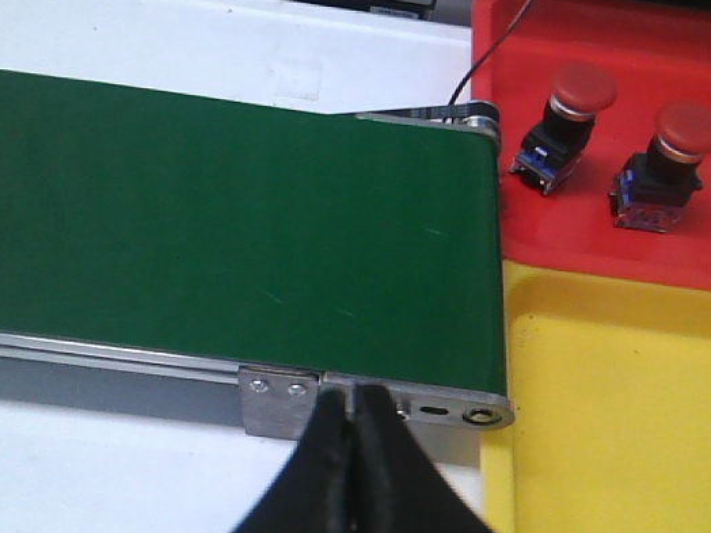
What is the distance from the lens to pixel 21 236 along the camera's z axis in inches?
11.50

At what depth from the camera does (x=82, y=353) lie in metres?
0.269

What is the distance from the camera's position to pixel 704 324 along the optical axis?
368mm

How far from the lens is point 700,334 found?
372mm

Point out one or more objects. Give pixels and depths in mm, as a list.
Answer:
- yellow tray (637, 449): 336 mm

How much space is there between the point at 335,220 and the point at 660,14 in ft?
1.119

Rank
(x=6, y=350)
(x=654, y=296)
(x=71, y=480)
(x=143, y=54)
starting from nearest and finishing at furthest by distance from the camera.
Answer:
1. (x=6, y=350)
2. (x=71, y=480)
3. (x=654, y=296)
4. (x=143, y=54)

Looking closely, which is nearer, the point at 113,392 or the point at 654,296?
the point at 113,392

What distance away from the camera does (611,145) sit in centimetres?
46.3

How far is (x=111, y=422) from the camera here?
0.321 meters

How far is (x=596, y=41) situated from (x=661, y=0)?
50 millimetres

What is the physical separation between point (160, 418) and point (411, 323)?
0.438 feet

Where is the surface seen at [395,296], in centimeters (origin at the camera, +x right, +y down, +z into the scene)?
(1.8, 1.3, 29.4)

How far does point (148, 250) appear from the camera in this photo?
295mm

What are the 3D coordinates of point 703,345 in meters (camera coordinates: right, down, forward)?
(0.192, 0.043, 0.374)

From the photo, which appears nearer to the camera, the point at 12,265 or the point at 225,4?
the point at 12,265

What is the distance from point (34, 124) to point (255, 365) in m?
0.171

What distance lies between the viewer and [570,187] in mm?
435
